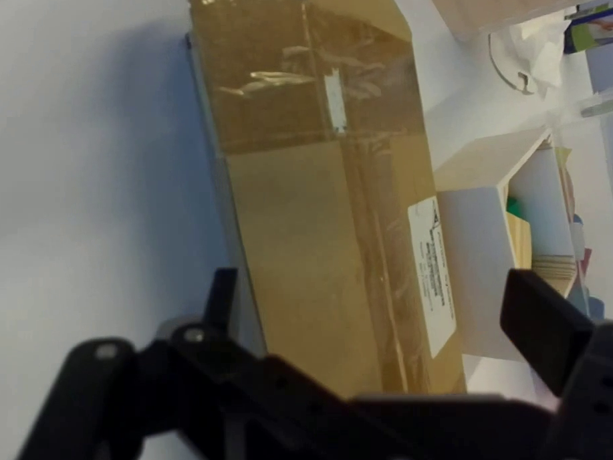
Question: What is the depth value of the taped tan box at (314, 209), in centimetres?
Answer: 18.7 cm

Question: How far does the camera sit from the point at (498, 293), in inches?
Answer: 12.8 in

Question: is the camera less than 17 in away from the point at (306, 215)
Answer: yes

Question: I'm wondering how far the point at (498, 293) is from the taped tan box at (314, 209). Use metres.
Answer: 0.190 m

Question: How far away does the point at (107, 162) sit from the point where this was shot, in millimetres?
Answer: 189 mm

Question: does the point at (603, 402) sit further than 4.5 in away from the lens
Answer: no

